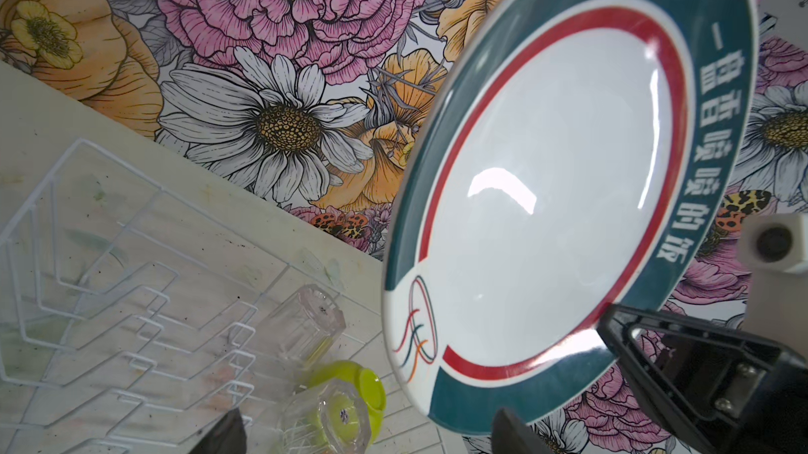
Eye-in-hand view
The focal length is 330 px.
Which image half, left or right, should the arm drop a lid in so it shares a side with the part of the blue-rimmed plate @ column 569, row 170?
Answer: Right.
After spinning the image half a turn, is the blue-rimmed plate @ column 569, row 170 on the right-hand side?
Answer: No.
